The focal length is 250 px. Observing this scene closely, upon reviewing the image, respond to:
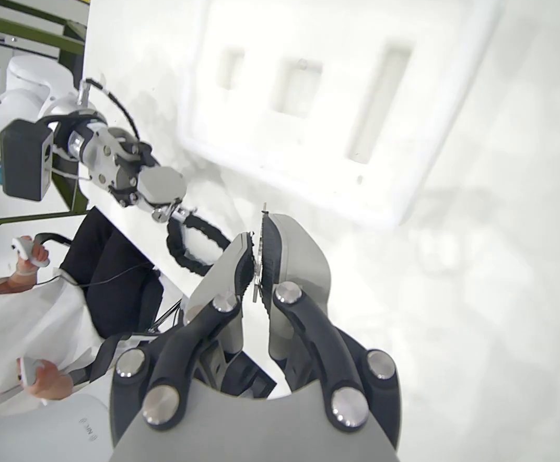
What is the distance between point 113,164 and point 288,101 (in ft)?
0.695

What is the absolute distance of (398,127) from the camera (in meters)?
0.217

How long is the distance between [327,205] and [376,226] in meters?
0.052

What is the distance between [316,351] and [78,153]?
0.344 m

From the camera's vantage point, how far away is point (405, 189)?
221mm

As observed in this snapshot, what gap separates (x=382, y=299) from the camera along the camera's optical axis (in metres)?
0.285

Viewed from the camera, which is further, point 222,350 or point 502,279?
point 502,279

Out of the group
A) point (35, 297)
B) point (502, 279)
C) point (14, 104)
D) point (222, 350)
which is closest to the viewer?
point (222, 350)

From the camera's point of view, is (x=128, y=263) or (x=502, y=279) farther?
(x=128, y=263)

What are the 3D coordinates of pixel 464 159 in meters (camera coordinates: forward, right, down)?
(0.222, 0.162, -0.063)

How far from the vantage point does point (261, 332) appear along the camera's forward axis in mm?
387

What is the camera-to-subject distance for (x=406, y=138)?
0.706 ft

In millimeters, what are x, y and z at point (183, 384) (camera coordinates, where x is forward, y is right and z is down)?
(60, -25, 39)

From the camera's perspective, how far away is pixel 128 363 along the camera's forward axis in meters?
0.069

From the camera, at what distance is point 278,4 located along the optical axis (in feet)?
0.810

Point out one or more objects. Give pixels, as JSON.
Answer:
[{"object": "key", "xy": [259, 268]}]

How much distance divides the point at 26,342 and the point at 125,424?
34.19 inches

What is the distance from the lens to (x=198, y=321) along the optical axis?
7.9 cm
